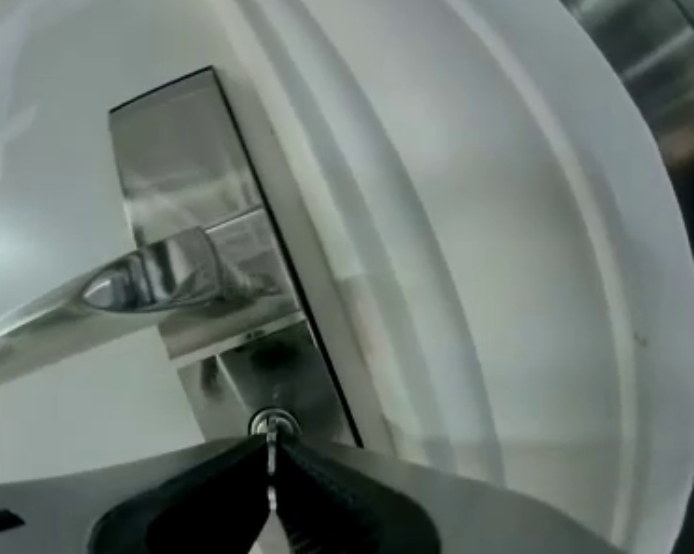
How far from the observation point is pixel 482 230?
0.353 feet

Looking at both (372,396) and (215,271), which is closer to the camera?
(215,271)

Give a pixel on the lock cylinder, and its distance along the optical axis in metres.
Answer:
(271, 424), 0.109 metres

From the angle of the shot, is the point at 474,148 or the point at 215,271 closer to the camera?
the point at 215,271

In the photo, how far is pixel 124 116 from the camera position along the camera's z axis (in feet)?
0.389

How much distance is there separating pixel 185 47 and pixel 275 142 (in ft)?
0.326

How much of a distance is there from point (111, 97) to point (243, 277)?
15.0 cm

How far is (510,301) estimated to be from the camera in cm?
10.6

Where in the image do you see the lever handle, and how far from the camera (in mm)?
(77,314), 50 mm

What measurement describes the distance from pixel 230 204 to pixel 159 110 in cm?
7.5

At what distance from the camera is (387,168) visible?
0.361 ft

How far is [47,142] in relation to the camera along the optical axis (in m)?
0.108

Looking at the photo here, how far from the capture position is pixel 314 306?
125 mm

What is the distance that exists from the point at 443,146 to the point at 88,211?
17.6 cm

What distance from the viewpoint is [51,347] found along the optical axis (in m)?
0.052

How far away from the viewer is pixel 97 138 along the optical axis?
0.381ft

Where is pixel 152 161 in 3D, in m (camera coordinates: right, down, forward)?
(-0.097, -0.063, 0.118)

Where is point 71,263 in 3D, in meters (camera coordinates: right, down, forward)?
(-0.144, -0.010, 0.105)
